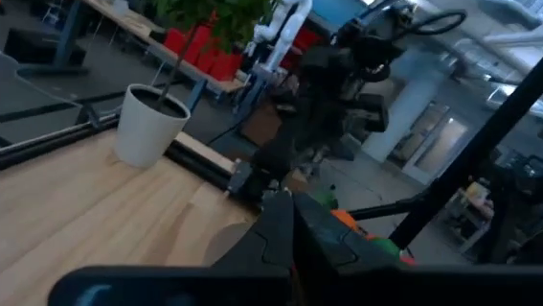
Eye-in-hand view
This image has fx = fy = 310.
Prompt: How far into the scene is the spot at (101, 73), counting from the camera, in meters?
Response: 3.116 m

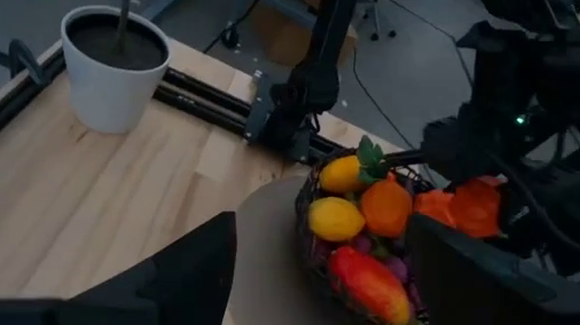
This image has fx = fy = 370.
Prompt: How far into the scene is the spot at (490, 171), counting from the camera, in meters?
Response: 0.396 m

